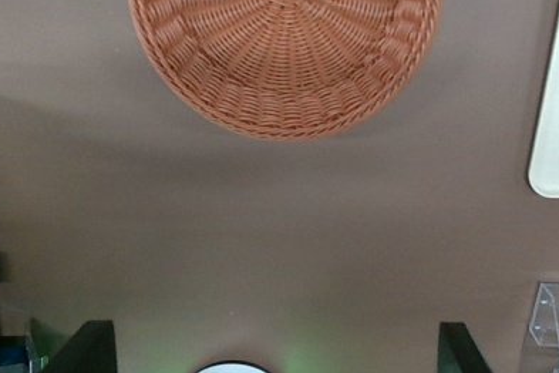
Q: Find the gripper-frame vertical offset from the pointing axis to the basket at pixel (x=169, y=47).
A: The gripper's vertical error to the basket at pixel (x=169, y=47), expressed in its own frame, is 9.2 cm up.
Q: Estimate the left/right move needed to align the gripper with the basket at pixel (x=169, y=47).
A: The arm's lateral step to align the jaws with the basket is 13.6 cm left.
